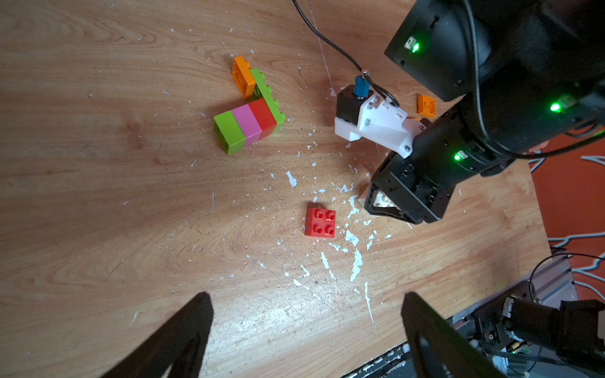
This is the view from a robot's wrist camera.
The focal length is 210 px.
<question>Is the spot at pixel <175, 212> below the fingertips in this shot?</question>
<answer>No</answer>
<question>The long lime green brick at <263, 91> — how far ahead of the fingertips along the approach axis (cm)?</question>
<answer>~19.1 centimeters</answer>
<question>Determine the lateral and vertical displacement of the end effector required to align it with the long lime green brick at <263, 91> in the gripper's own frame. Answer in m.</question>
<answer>Left 0.047 meters; up 0.067 meters</answer>
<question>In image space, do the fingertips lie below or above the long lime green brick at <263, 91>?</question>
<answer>Below</answer>
